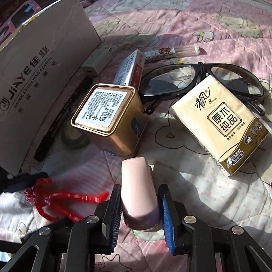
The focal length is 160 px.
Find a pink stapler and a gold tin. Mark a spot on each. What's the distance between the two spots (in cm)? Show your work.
Pink stapler: pixel (137, 183), depth ≈ 10.9 cm
Gold tin: pixel (109, 121), depth ≈ 11.5 cm
Gap across the image ≈ 4.9 cm
Depth gap = 11.5 − 10.9 = 0.6 cm
Distance = √(gap across the image² + depth gap²) = √(4.9² + 0.6²) = 4.9 cm
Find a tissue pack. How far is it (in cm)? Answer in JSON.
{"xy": [218, 129], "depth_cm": 11.3}
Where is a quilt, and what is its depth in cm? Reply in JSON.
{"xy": [257, 196], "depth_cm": 10.7}
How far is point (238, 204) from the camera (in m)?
0.11
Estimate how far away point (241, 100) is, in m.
0.13
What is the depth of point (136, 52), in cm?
16.8
